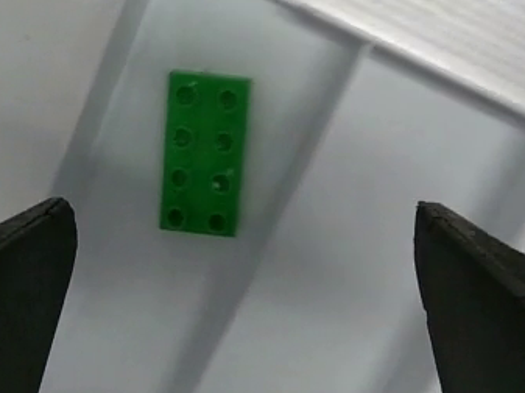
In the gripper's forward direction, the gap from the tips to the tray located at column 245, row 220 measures 55 mm.
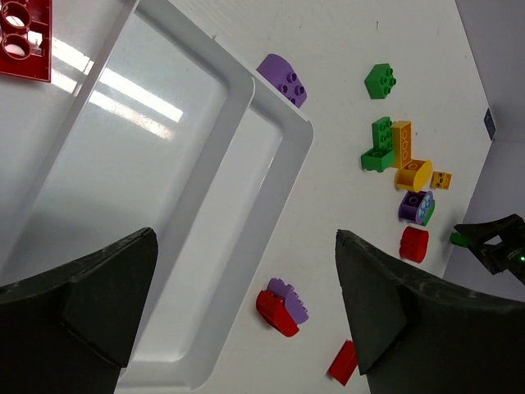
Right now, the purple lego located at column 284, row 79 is 205 mm from the gripper tips.
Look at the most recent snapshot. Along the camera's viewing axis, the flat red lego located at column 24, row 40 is 175 mm out.
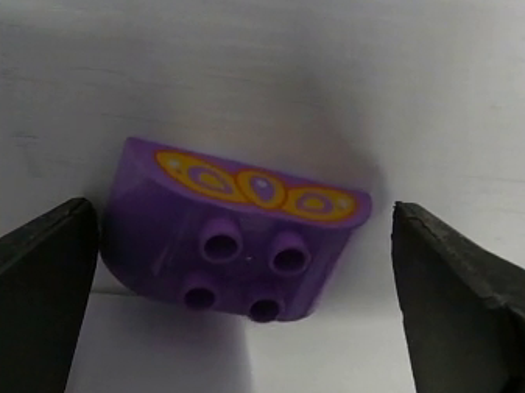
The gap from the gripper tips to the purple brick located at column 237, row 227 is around 19 mm.
